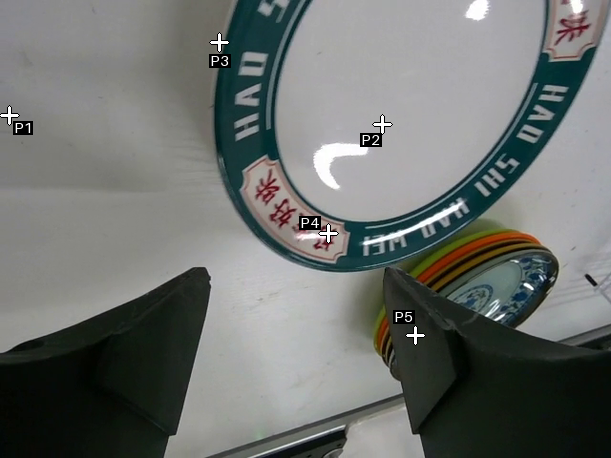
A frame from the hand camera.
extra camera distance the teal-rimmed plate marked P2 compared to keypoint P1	5.6 cm.
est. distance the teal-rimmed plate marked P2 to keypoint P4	6.0 cm.
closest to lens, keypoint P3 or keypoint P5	Keypoint P5.
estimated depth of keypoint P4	19.6 cm.
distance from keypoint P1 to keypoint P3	7.5 cm.
